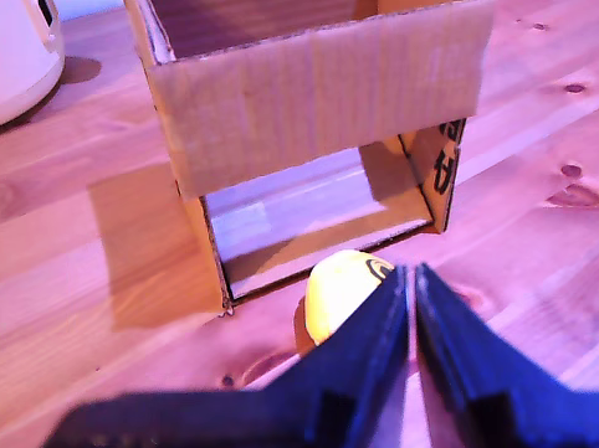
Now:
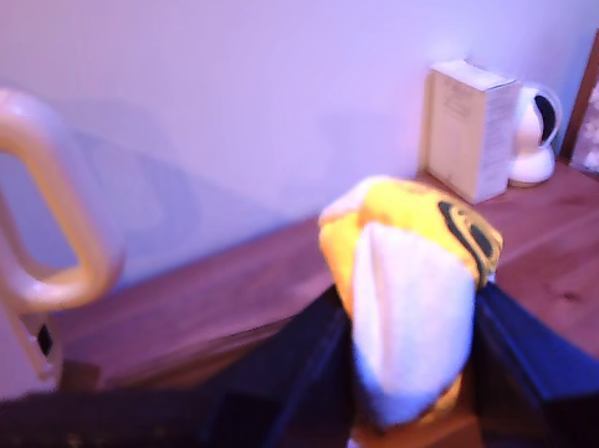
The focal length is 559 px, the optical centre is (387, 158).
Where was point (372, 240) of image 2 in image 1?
out of view
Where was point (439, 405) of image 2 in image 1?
moved
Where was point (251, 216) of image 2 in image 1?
out of view
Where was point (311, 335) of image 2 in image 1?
on the gripper
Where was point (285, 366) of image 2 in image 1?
on the gripper
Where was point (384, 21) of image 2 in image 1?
out of view
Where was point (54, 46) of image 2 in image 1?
out of view
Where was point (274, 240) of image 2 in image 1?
out of view
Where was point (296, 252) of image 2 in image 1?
out of view
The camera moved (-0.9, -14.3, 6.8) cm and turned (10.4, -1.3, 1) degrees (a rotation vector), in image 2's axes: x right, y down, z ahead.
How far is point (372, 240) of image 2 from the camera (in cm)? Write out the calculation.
Match in image 1: out of view, so can't triangulate
Depth ≈ 11.2 cm
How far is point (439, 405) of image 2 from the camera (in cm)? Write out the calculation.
Match in image 1: it moved, so can't triangulate
Depth ≈ 10.0 cm
